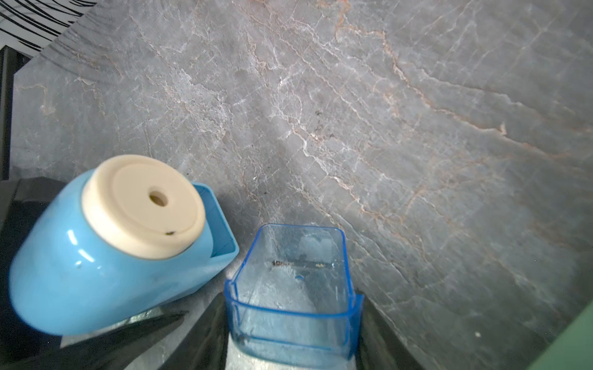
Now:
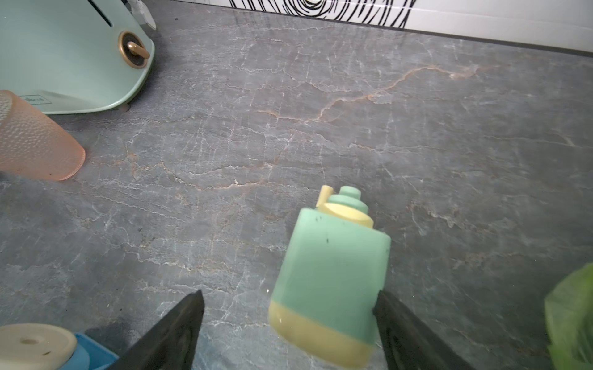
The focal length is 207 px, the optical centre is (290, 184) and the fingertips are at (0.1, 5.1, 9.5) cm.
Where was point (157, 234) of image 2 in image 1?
[338, 134]
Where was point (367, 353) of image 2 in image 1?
out of view
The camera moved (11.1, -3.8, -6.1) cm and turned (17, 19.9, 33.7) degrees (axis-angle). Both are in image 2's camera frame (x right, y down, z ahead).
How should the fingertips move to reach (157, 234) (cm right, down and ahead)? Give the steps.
Same point in image 1: (338, 134)
Lens distortion: small
With the camera's turn undone = (338, 134) rotated by (-17, -19.9, -33.7) degrees = (251, 197)
Disparity in x = 251 - 157 = 94 px
Pixels from centre = 251 - 290 = -39 px
Depth = (focal length * move right - pixels from centre * move ahead) / disparity = (207 * 11.1 - (-39) * (-6.1)) / 94 = (2297.7 - 237.9) / 94 = 2059.8 / 94 = 21.9 cm
Right of the camera ~ -14.0 cm
Down from the camera ~ 5.0 cm
Offset = (right, down, depth) - fingertips = (-14.0, 5.0, 21.9) - (0.1, 5.1, 9.5) = (-14.1, -0.1, 12.4) cm
Between the fingers? no
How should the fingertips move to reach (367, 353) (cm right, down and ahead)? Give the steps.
Same point in image 1: out of view, so can't triangulate
Depth by eye ~ 9.3 cm
Right of the camera ~ 3.4 cm
Down from the camera ~ 7.1 cm
Offset = (right, down, depth) - fingertips = (3.4, 7.1, 9.3) - (0.1, 5.1, 9.5) = (3.3, 2.0, -0.2) cm
Between the fingers? maybe
